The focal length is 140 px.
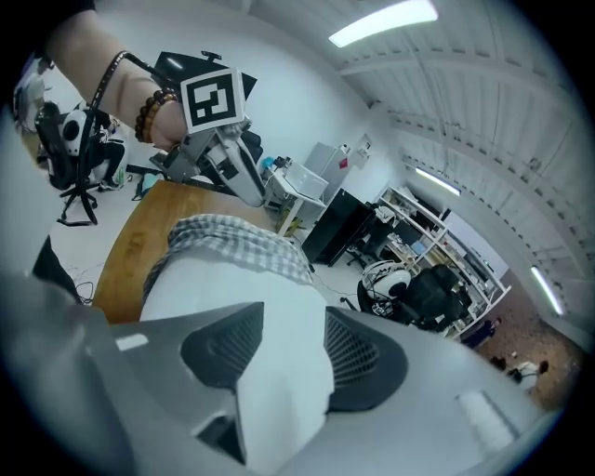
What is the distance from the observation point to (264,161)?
1932mm

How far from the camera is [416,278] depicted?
1158mm

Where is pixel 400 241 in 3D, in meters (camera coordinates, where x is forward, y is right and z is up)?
(2.647, 2.136, -0.168)

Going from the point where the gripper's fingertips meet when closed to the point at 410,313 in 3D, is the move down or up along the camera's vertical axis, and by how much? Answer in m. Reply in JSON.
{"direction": "down", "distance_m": 0.532}

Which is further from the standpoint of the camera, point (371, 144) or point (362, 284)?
point (371, 144)

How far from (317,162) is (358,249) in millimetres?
1574

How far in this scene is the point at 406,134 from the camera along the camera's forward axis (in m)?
2.168

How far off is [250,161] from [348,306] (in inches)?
70.47

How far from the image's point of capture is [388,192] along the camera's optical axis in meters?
3.374

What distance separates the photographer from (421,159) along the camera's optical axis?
8.199ft

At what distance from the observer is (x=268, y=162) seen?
1912mm

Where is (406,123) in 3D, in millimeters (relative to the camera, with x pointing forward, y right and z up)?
(1965, 2111, 2166)

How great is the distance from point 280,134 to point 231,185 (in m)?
2.144

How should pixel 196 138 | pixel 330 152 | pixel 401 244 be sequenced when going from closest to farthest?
pixel 196 138
pixel 330 152
pixel 401 244

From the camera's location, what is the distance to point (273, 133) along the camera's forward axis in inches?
70.14

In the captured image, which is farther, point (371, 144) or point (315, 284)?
point (371, 144)

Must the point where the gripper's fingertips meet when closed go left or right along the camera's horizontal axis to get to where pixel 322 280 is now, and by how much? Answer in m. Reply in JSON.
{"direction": "right", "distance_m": 0.294}

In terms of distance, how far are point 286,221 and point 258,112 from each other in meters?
1.552

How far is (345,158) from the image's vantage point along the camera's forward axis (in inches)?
75.29

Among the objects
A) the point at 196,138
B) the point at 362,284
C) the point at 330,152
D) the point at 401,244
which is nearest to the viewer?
the point at 196,138

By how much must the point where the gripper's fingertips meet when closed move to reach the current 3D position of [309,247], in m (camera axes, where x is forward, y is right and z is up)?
(1.847, 0.144, -0.146)

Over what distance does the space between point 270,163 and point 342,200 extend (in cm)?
115.1

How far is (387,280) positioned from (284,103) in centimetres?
244.2

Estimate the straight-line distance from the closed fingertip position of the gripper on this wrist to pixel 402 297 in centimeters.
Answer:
145.5

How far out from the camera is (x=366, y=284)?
1209mm

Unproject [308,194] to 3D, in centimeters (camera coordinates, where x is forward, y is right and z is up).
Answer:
(150.6, 9.7, 41.7)

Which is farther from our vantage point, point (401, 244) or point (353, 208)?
point (401, 244)
